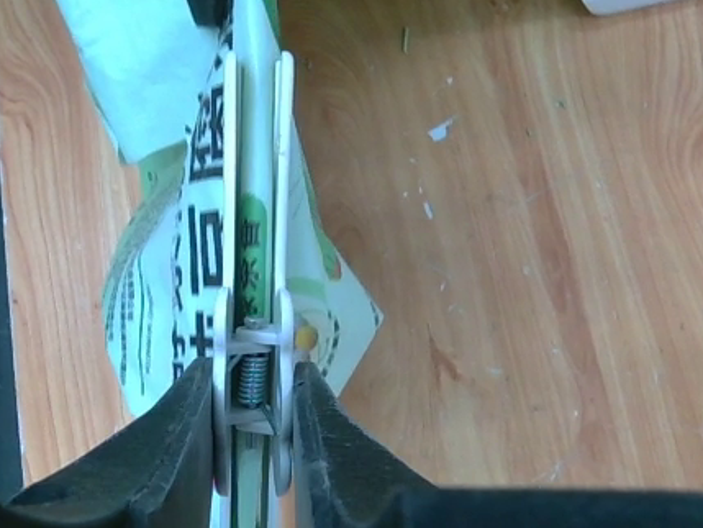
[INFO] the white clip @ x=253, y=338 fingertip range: 12 mm
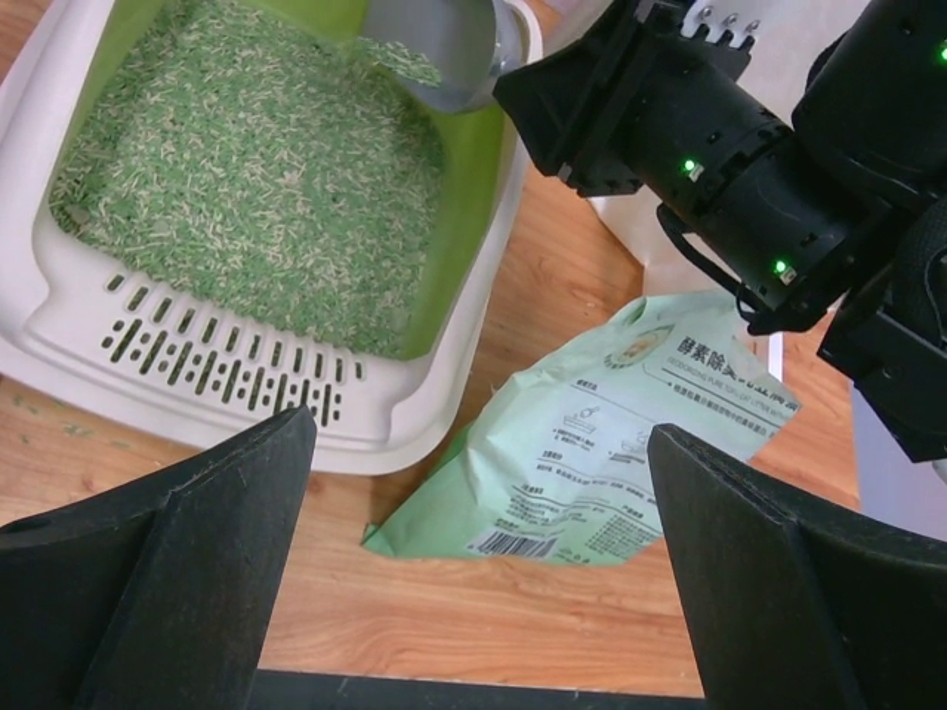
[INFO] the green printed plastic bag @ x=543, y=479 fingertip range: 231 mm
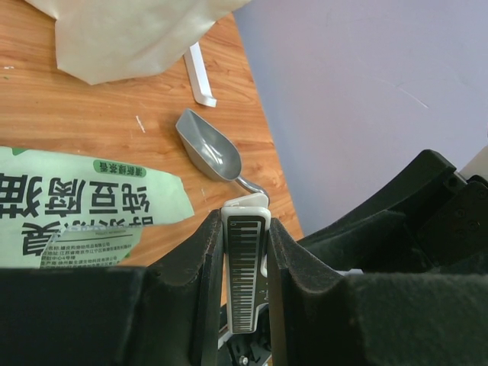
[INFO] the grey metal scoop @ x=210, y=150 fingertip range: 382 mm
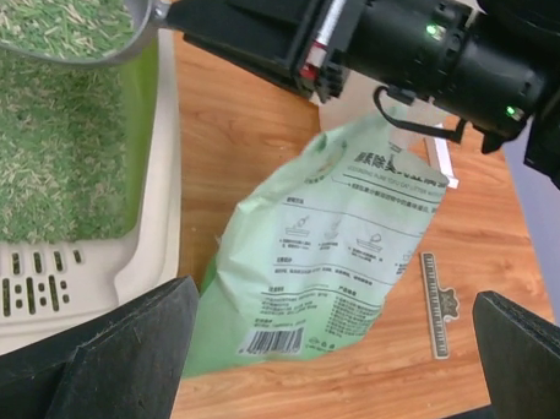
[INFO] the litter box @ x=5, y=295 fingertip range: 251 mm
